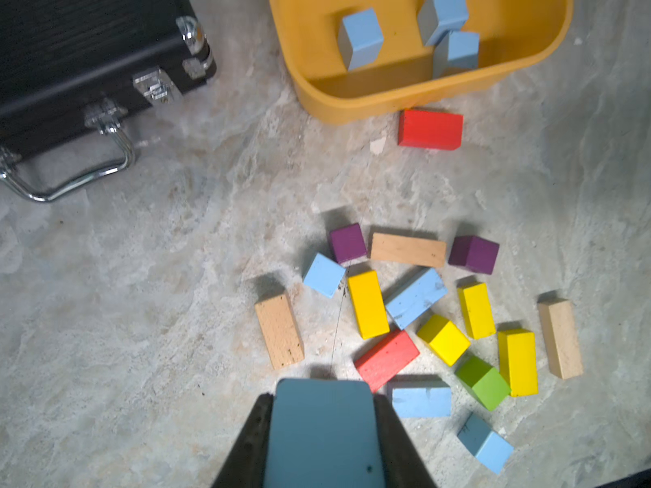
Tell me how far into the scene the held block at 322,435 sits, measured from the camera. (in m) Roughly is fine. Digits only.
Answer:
0.08
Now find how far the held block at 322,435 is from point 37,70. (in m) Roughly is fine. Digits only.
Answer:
0.29
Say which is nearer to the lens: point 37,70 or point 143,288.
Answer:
point 37,70
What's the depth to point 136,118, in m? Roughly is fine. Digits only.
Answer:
0.26
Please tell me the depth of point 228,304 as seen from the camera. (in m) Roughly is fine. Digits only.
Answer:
0.27
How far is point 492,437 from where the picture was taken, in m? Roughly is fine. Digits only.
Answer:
0.27
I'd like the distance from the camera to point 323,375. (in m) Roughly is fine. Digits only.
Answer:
0.28
